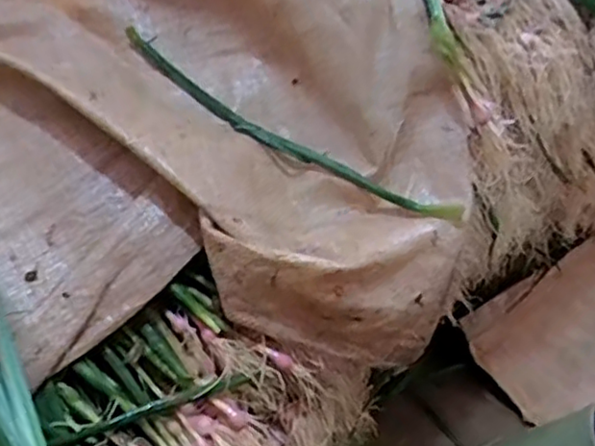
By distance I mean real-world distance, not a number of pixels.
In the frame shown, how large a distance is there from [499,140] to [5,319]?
0.381 m

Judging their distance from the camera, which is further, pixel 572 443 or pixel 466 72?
pixel 466 72

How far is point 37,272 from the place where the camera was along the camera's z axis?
1.553 ft

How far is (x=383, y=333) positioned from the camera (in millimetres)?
482

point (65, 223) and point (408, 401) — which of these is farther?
point (408, 401)

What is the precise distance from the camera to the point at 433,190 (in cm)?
51.1

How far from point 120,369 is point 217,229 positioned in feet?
0.399

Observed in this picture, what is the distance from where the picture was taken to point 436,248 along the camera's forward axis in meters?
0.484

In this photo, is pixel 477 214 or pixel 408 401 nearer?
pixel 477 214

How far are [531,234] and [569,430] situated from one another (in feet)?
0.873

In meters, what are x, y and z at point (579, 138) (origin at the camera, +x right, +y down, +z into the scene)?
(0.260, -0.078, 0.617)

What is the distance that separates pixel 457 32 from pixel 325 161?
159 millimetres

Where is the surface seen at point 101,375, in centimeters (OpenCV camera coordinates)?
(-13.9, 10.8, 46.0)

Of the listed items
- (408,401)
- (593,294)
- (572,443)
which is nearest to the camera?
(572,443)

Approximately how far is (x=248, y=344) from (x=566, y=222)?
1.522ft

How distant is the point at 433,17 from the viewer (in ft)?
1.634

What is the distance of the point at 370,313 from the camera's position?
0.473m

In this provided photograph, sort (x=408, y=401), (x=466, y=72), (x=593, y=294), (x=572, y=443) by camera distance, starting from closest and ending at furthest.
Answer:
(x=572, y=443) → (x=466, y=72) → (x=408, y=401) → (x=593, y=294)

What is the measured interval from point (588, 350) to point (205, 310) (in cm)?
54.5

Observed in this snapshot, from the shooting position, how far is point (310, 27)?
49.9 cm

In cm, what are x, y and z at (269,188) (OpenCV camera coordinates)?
(-2.2, -2.6, 50.6)

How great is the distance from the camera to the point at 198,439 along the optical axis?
456mm

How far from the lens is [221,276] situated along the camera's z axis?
1.532 ft
